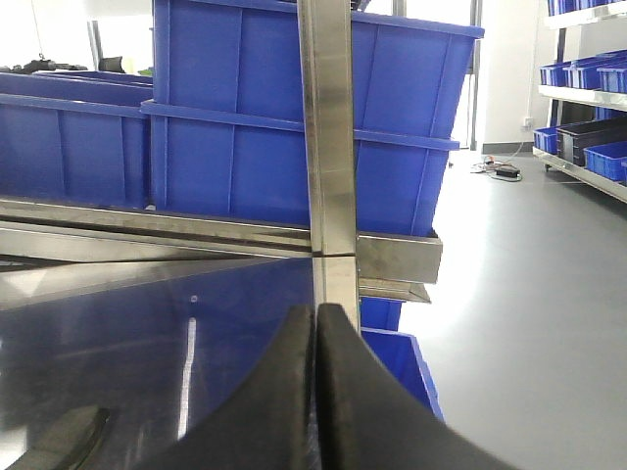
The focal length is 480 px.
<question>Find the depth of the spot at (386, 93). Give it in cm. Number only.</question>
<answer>70.6</answer>
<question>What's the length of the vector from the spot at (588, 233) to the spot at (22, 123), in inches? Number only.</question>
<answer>129.0</answer>
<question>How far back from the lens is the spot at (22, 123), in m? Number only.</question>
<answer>0.771</answer>
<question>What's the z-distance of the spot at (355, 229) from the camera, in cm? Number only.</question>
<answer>66.9</answer>
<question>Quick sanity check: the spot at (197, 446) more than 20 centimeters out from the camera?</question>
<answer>no</answer>
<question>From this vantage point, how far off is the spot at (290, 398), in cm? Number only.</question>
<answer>7.9</answer>
